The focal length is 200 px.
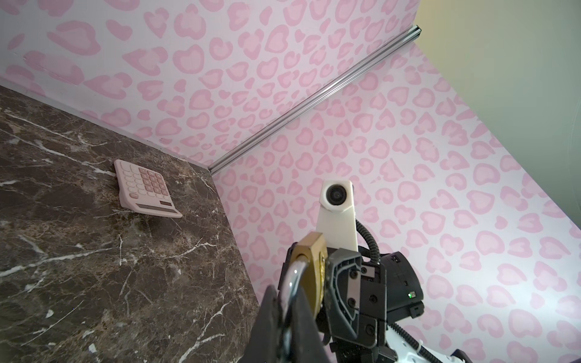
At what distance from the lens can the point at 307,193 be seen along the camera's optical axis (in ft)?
2.590

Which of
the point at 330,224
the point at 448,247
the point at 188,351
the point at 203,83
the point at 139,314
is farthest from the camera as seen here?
the point at 448,247

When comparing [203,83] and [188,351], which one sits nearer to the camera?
[188,351]

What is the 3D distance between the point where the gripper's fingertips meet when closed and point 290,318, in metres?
0.021

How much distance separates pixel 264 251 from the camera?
800 mm

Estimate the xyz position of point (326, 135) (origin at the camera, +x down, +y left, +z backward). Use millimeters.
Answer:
(-170, -170, -802)

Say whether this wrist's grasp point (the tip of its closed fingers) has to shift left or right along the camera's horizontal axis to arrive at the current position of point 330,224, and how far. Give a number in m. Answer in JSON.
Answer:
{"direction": "right", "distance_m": 0.054}

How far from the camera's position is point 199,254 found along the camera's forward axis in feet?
1.788

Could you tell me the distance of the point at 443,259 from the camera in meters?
0.643

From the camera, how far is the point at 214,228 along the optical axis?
67.2 cm

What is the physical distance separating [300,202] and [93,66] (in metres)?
0.658

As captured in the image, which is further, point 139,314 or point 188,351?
point 188,351

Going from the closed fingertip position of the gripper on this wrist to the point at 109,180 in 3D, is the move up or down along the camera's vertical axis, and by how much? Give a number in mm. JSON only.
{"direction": "up", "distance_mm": 52}

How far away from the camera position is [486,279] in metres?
0.608

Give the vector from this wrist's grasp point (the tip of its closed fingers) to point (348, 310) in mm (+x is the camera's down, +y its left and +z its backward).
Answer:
(54, -58, -83)

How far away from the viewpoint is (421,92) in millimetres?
734

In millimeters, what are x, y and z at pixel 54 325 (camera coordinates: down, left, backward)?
(169, 284, -252)

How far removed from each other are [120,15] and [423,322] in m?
1.031

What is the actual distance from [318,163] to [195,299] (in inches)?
22.33

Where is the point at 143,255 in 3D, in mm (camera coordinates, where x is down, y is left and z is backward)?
(137, 277, -405)

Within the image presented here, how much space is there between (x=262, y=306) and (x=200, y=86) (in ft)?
1.941

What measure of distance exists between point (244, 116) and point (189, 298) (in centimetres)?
54.2

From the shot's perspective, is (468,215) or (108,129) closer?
(108,129)

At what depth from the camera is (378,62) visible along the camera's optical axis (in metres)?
0.787

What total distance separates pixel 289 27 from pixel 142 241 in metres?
0.591

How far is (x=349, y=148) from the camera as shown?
0.771 m

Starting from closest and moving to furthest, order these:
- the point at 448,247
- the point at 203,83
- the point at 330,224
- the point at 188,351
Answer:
the point at 330,224 < the point at 188,351 < the point at 203,83 < the point at 448,247
